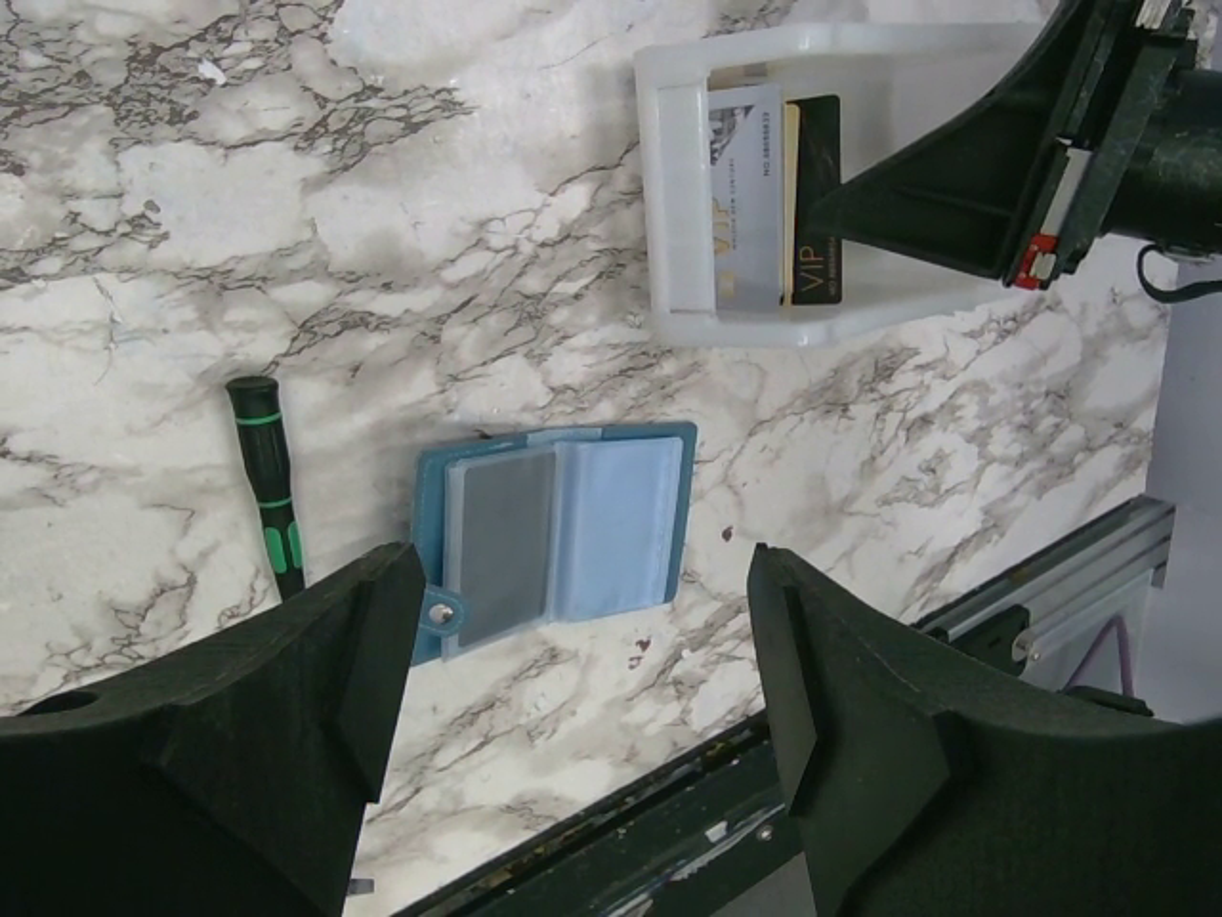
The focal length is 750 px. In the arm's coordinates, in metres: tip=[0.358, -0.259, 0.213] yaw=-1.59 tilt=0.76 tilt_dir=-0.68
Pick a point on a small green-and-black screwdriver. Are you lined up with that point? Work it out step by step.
Small green-and-black screwdriver: at (252, 392)
Where the gripper would land if it went straight down: (365, 396)
Offset right in the image ≈ -0.043 m
Offset up in the image ≈ 0.009 m
Image right, in the arm's axes = (cos(yaw), sin(yaw)) = (cos(-1.59), sin(-1.59)) = (-0.019, -1.000)
Image up, in the arm's axes = (-sin(yaw), cos(yaw)) = (1.000, -0.019)
Move = offset right · image right + offset up · image up = -0.043 · (-0.019, -1.000) + 0.009 · (1.000, -0.019) = (0.010, 0.043) m
Goal = tip + move = (0.358, -0.259) + (0.010, 0.043) = (0.368, -0.216) m
Distance to move = √(0.010² + 0.043²) = 0.044 m
Lined up (within 0.02 m)? 0.044 ≥ 0.02, so no
